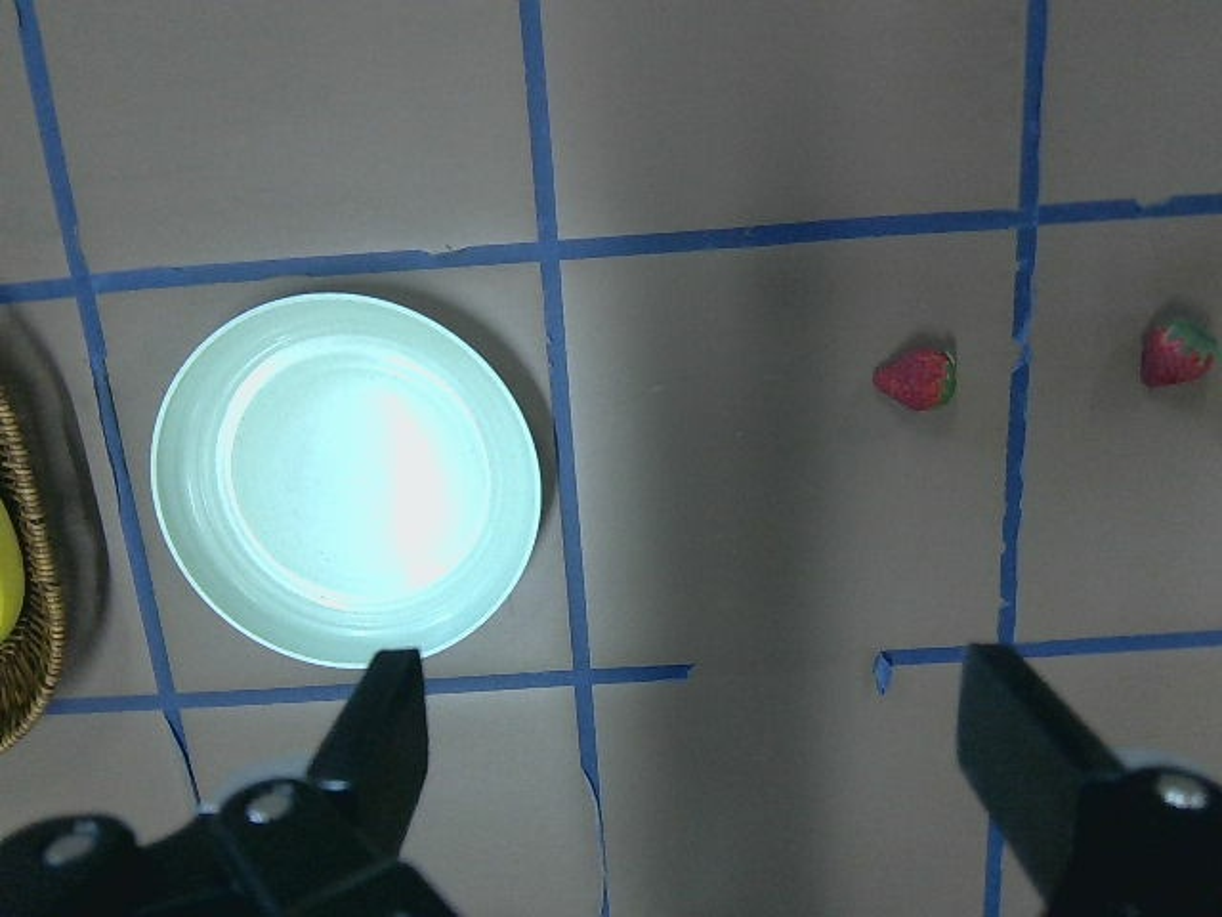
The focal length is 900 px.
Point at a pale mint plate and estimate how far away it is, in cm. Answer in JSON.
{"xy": [346, 463], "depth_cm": 46.6}
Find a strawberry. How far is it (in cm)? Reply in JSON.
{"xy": [919, 377], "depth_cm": 43.5}
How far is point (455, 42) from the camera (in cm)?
41.8
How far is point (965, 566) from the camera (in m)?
0.49
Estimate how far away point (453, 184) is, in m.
0.43
